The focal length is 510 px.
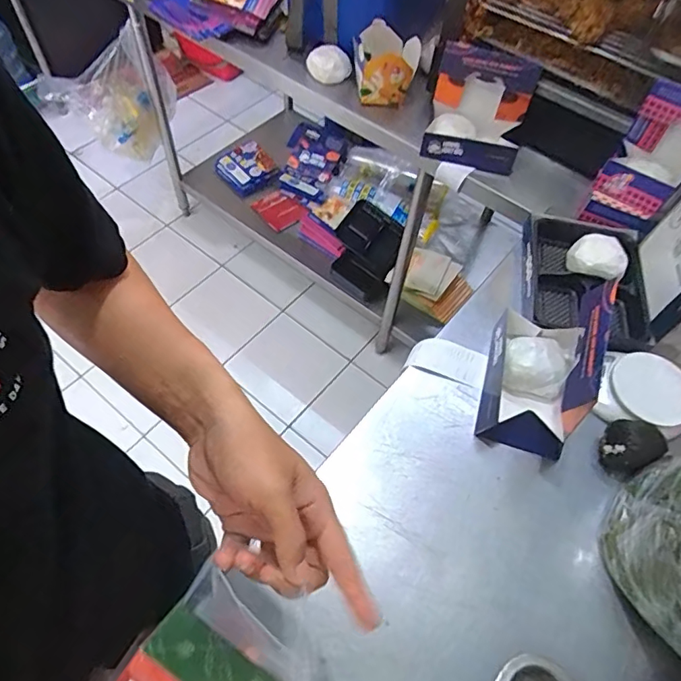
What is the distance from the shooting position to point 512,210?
94.5 centimetres

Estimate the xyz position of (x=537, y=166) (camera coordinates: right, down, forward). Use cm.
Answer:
(37.8, -33.3, 98.3)

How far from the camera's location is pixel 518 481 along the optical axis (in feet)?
2.084

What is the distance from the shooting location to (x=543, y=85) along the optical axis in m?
0.918

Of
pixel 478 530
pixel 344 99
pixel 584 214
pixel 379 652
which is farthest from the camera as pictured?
pixel 344 99

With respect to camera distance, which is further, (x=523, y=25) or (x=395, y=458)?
(x=523, y=25)

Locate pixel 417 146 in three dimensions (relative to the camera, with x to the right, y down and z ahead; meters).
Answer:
(0.150, -0.378, 0.997)

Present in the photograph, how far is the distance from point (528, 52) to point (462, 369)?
0.651m

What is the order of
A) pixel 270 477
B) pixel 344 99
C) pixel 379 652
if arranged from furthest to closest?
pixel 344 99, pixel 379 652, pixel 270 477

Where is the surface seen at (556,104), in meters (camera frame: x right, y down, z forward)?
(0.393, -0.429, 0.932)

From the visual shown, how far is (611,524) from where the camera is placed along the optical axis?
59.9 cm

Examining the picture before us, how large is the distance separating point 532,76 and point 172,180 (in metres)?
1.339

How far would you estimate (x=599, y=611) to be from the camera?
0.570m

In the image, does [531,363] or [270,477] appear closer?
[270,477]

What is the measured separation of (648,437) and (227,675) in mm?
533

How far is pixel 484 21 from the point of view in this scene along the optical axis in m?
0.947

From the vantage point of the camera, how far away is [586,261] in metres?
0.786

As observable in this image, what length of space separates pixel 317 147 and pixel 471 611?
1625 mm

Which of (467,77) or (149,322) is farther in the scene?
(467,77)

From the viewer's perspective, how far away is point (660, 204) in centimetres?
79.6

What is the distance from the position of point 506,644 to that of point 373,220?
4.180 ft

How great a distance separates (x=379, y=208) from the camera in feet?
5.292

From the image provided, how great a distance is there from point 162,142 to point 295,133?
48.1cm
